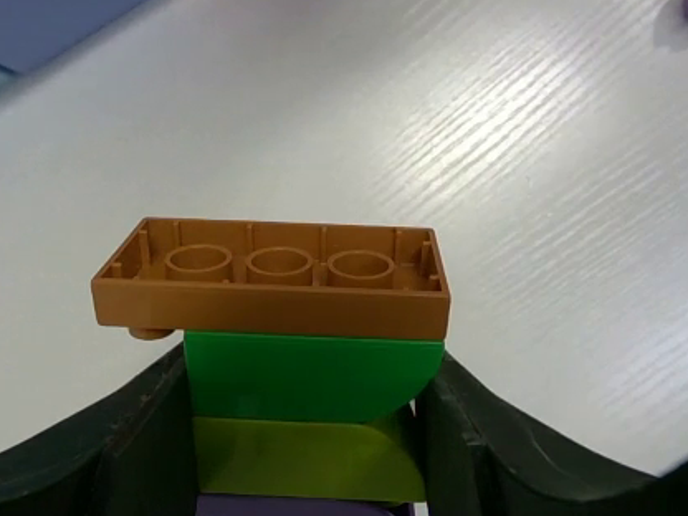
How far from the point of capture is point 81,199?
27.8 cm

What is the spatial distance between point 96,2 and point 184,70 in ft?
0.14

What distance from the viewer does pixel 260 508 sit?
13.1 centimetres

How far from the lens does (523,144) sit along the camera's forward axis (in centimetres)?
26.1

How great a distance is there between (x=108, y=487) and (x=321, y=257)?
0.07 metres

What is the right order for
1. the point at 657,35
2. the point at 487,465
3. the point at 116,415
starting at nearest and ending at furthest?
the point at 487,465, the point at 116,415, the point at 657,35

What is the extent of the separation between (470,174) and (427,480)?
0.17 meters

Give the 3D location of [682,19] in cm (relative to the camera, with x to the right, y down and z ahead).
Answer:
(13.3, -9.4, 25.5)

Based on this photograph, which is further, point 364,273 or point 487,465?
point 364,273

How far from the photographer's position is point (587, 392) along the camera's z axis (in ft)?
0.85

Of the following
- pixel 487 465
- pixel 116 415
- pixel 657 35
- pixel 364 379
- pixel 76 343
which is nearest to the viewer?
pixel 487 465

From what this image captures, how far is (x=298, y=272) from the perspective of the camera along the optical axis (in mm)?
118

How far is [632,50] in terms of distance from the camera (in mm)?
257

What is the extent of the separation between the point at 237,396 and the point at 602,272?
18.6cm

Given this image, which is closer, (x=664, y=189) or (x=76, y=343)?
(x=664, y=189)

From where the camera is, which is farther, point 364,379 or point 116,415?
point 364,379

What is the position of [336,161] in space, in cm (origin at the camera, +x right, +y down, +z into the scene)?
(-0.3, -4.0, 26.8)

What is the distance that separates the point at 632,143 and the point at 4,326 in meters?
0.28

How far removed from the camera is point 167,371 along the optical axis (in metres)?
0.12

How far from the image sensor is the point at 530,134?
26.1 cm

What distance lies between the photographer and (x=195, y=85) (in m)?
0.27

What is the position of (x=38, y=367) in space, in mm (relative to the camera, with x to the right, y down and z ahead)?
(-134, 48, 281)

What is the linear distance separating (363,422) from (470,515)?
0.05 metres
